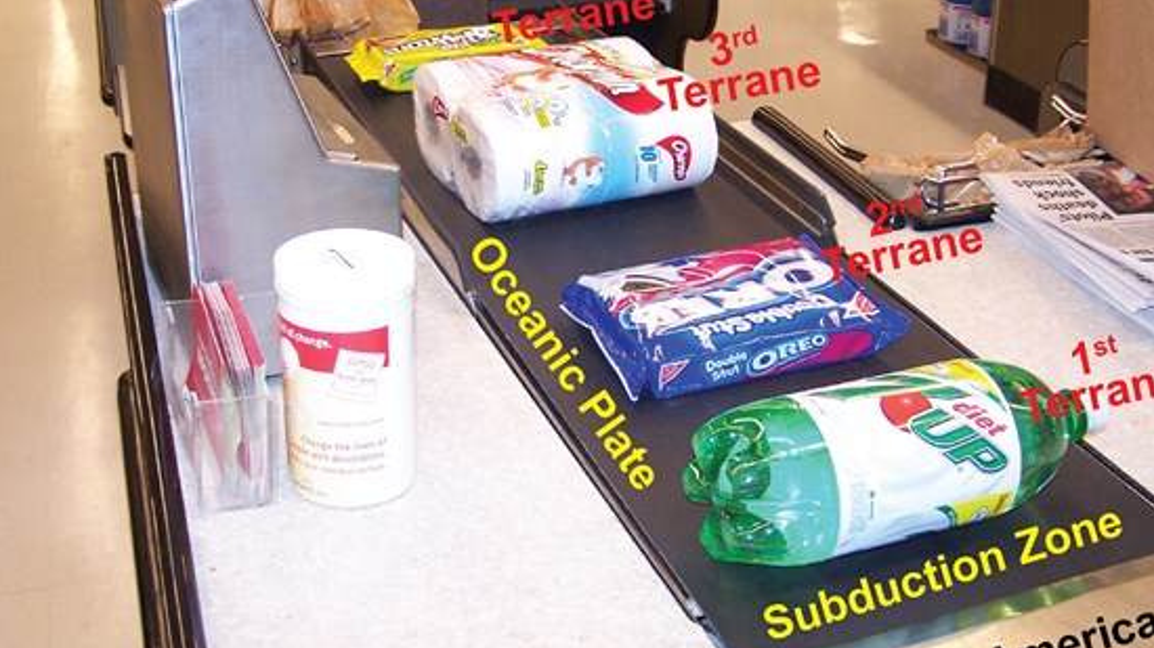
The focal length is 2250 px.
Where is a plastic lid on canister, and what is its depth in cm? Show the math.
Pixel: (345, 269)
Endpoints: (275, 271), (414, 265)
Apparent size = sqrt((414 - 275)^2 + (271 - 265)^2) = 139 px
Real size ≈ 10.0 cm
Depth = focal length * real size / apparent size = 2250 * 10.0 / 139 = 161.9 cm
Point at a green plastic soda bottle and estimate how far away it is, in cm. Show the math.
Pixel: (875, 460)
Endpoints: (691, 498), (1090, 414)
Apparent size = sqrt((1090 - 691)^2 + (498 - 414)^2) = 408 px
Real size ≈ 29.1 cm
Depth = focal length * real size / apparent size = 2250 * 29.1 / 408 = 160.5 cm
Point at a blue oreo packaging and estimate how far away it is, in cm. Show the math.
Pixel: (731, 317)
Endpoints: (567, 313), (907, 317)
Apparent size = sqrt((907 - 567)^2 + (317 - 313)^2) = 340 px
Real size ≈ 27.4 cm
Depth = focal length * real size / apparent size = 2250 * 27.4 / 340 = 181.3 cm
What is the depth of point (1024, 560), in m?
1.649
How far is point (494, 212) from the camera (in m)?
2.034
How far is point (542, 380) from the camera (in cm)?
184.8
